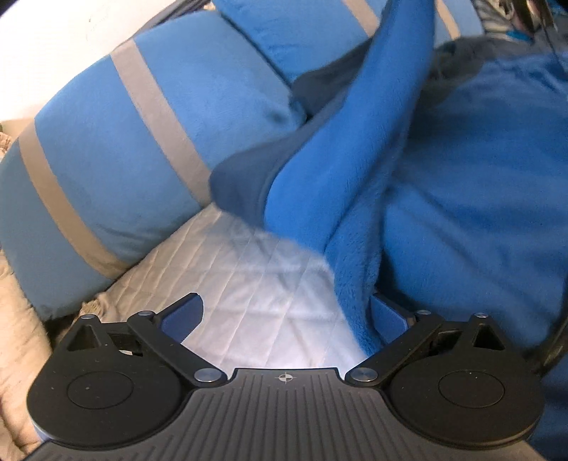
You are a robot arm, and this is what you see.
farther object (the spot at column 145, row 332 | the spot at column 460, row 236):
the spot at column 460, row 236
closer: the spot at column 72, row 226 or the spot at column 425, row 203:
the spot at column 425, row 203
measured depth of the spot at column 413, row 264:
13.0 cm
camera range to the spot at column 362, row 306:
12.9 cm
